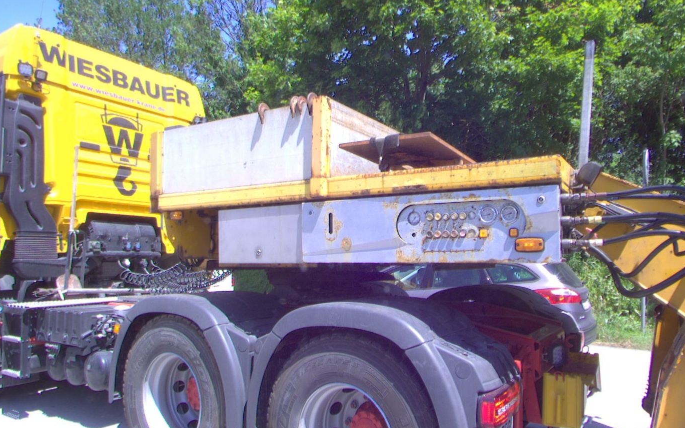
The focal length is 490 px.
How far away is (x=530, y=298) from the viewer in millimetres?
3824

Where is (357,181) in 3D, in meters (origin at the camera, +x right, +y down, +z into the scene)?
(0.07, -0.15, 2.30)

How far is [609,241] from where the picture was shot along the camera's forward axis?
220 cm

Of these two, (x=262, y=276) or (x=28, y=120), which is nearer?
(x=262, y=276)

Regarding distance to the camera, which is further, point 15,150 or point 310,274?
point 15,150

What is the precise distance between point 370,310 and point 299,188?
6.05 feet

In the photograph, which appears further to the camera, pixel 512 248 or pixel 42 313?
pixel 42 313

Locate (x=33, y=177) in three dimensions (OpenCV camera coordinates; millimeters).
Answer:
(-3016, -334, 5019)

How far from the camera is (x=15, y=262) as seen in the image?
187 inches

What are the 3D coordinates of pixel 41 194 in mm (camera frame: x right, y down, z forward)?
(-2914, -181, 4965)

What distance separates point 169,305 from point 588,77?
12.0ft

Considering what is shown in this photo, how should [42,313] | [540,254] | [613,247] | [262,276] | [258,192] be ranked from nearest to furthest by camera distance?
[613,247]
[540,254]
[258,192]
[262,276]
[42,313]

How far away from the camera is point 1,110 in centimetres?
479

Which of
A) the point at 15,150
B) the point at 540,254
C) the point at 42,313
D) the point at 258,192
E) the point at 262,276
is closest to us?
the point at 540,254

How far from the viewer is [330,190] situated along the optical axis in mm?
2383

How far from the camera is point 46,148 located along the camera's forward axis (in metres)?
5.07

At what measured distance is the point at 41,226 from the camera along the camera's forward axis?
492 centimetres

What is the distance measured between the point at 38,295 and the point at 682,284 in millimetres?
6112

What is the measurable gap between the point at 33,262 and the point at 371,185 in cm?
408

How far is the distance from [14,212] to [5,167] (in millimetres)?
404

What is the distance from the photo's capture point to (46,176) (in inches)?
200

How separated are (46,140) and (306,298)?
334 centimetres

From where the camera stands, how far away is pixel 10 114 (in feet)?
15.7
